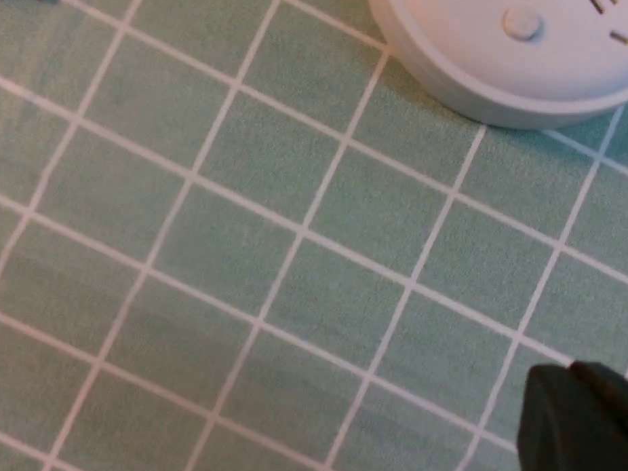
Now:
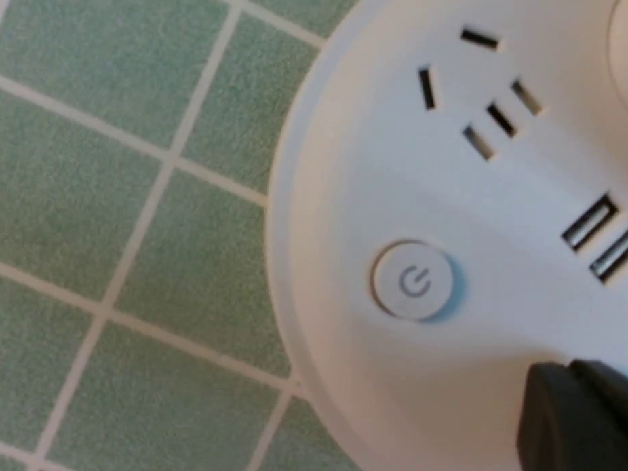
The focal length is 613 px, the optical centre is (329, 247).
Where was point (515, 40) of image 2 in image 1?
out of view
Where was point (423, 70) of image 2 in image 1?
out of view
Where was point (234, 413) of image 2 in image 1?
[347, 74]
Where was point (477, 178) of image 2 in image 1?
out of view
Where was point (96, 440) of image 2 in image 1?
[268, 84]
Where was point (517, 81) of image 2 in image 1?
out of view
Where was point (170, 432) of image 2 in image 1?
[310, 82]
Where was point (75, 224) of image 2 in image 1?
out of view
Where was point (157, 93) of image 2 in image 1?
out of view
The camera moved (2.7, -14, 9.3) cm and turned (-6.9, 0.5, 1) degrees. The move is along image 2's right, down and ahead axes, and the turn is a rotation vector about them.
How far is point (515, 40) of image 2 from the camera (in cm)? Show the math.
Match in image 1: out of view, so can't triangulate
Estimated depth ≈ 11.5 cm
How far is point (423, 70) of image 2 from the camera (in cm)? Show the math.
Match in image 1: out of view, so can't triangulate
Estimated depth ≈ 11.5 cm
